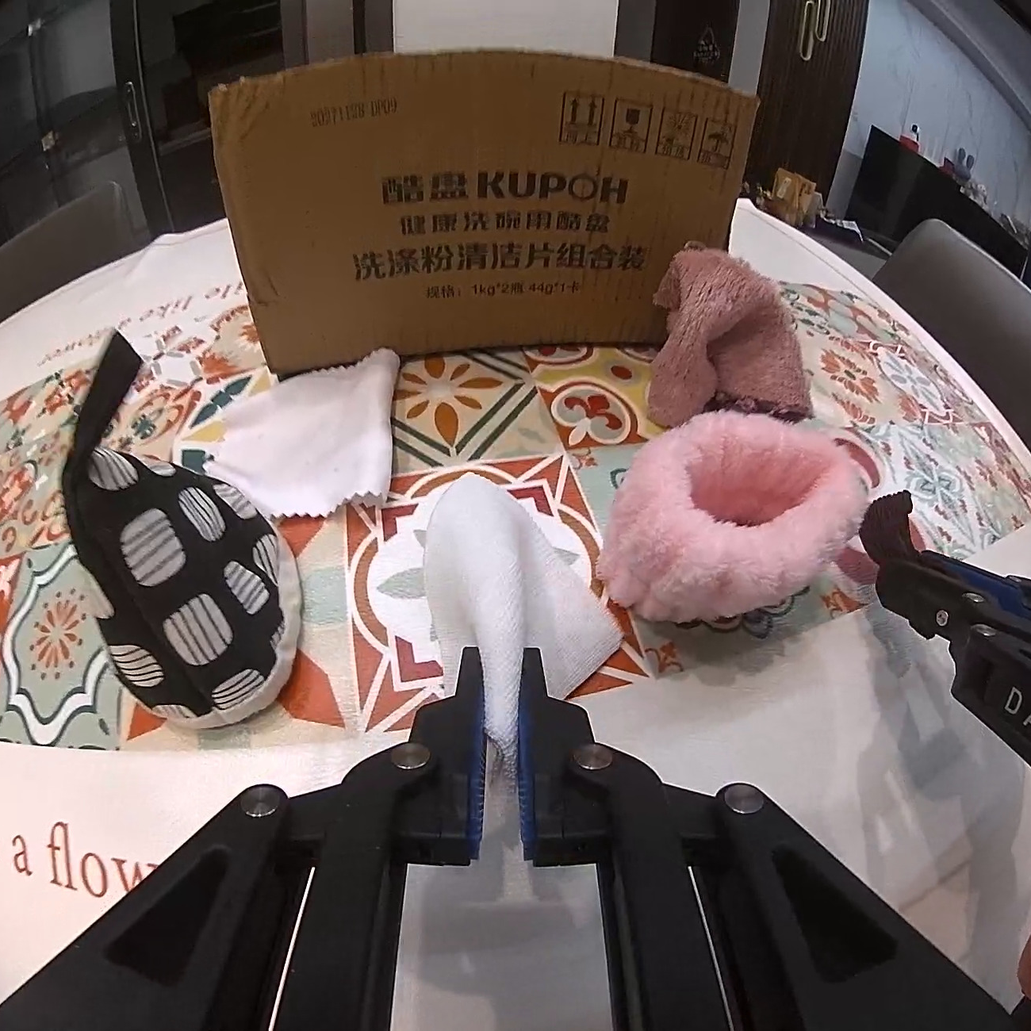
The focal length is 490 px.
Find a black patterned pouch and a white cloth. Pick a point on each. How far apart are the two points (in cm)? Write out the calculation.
Black patterned pouch: pixel (194, 574), depth: about 10.7 cm
White cloth: pixel (503, 592), depth: about 12.4 cm
Gap in the image plane: about 7.9 cm
Depth gap = 12.4 - 10.7 = 1.7 cm
Straight-line distance = sqrt(gap in the image plane^2 + depth gap^2) = sqrt(7.9^2 + 1.7^2) = 8.1 cm
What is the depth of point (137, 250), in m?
1.05
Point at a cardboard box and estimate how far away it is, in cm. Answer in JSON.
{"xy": [485, 198], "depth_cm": 16.4}
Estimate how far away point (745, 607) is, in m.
0.12
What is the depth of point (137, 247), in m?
1.04
